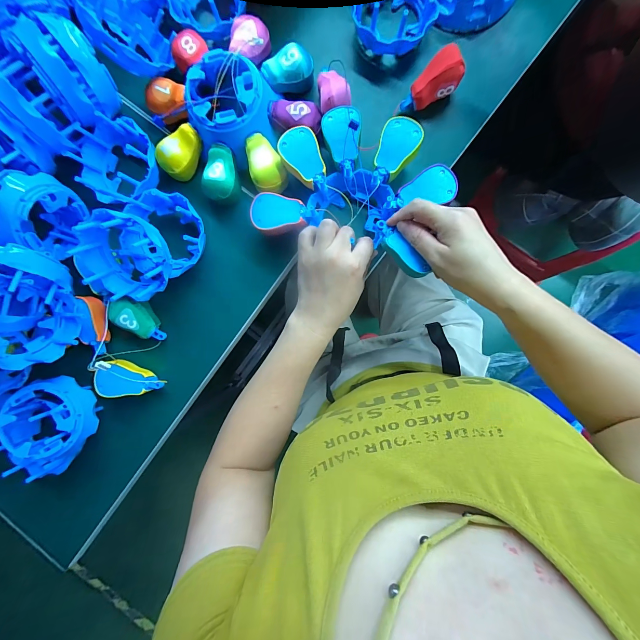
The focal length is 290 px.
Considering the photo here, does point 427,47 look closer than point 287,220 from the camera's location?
No

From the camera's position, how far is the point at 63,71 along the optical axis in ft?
1.113

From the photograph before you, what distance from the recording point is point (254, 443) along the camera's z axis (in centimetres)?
32.3

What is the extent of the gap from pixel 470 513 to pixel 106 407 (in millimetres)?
464

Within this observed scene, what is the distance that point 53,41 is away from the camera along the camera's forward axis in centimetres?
33.2

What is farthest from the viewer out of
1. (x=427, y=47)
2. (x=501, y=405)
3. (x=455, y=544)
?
(x=427, y=47)

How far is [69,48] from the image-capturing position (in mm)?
335

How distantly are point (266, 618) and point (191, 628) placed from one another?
57 millimetres

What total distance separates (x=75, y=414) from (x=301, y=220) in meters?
0.377

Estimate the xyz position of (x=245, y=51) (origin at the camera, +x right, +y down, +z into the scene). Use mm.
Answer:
(-94, -343, 377)

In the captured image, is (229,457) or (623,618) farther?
(229,457)

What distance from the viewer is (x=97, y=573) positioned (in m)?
1.179

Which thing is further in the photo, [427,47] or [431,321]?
[431,321]

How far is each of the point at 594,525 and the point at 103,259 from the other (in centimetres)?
51.5

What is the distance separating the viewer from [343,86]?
35.1 centimetres

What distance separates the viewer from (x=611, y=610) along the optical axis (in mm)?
129

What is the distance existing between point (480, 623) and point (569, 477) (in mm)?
104

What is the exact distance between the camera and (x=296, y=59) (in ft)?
1.213

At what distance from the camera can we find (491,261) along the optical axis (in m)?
0.271

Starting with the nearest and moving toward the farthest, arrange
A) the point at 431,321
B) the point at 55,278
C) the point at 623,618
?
the point at 623,618
the point at 55,278
the point at 431,321

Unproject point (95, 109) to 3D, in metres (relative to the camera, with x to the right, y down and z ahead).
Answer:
(-0.282, -0.265, 0.374)

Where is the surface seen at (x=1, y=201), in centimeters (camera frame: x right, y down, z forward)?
(-35.2, -13.0, 32.9)

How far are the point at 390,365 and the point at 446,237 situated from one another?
219mm
